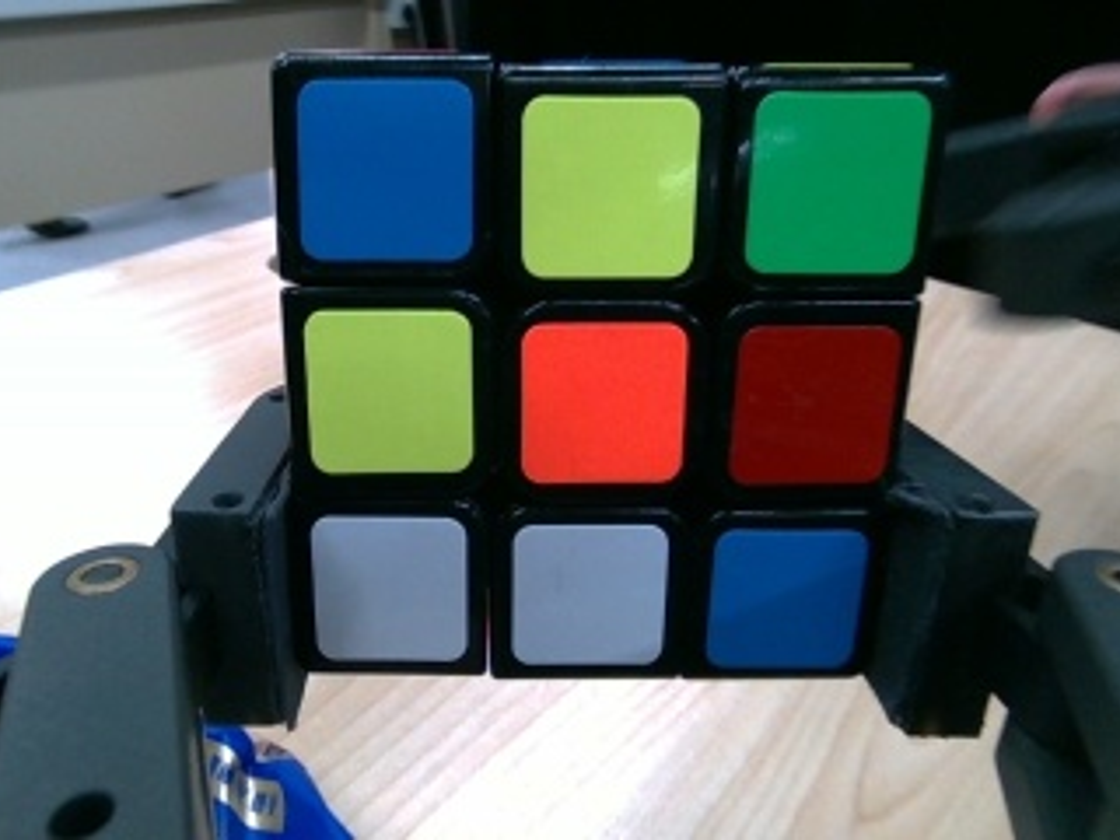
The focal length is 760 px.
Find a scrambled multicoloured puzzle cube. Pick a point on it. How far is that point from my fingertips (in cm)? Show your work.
Where the fingertips would meet: at (550, 433), depth ≈ 11.2 cm
Scrambled multicoloured puzzle cube: at (603, 243), depth ≈ 6.9 cm
Ahead = object depth − fingertip depth = 6.9 − 11.2 = -4.3 cm
Right of the fingertips ≈ 0.1 cm
Down from the fingertips ≈ -1.8 cm
Distance = √(ahead² + right² + down²) = √((-4.3)² + 0.1² + (-1.8)²) = 4.7 cm
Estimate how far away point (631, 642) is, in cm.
7.7
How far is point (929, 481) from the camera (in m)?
0.074
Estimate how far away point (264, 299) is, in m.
0.424
